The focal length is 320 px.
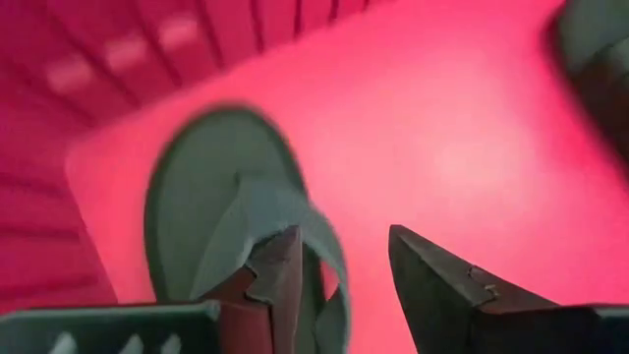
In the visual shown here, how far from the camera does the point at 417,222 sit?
23.5 cm

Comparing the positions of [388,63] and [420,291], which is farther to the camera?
[388,63]

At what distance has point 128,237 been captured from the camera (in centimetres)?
21.5

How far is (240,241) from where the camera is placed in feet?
0.551

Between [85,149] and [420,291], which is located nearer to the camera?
[420,291]

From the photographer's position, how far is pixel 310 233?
0.555 ft

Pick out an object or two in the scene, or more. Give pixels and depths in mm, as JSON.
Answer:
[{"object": "black thong slide", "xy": [236, 236], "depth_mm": 172}]

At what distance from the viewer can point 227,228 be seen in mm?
180

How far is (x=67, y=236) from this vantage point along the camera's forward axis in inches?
7.37

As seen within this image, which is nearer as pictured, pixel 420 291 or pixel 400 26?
pixel 420 291

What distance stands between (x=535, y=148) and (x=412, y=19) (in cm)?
14.8

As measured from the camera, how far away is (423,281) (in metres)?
0.079

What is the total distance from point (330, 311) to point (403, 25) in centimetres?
23.4

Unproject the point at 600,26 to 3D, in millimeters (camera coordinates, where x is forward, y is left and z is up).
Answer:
(246, -221, 120)

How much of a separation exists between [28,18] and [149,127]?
0.098m

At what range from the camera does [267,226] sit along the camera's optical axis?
168mm

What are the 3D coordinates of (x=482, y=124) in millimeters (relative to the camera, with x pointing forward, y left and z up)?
(257, -134, 46)

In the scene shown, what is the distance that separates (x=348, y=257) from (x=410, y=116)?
12.0 cm
